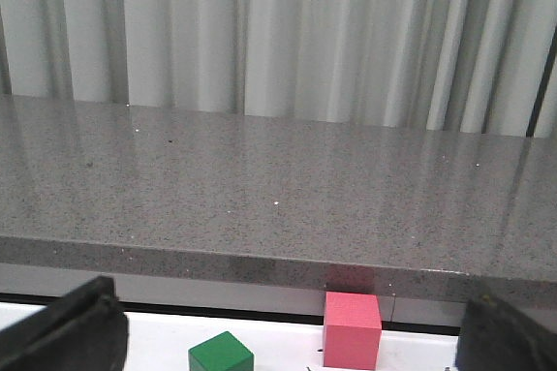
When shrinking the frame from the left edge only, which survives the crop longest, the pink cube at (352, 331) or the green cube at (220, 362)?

The pink cube.

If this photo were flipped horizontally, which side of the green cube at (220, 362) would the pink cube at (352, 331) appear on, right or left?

Left.

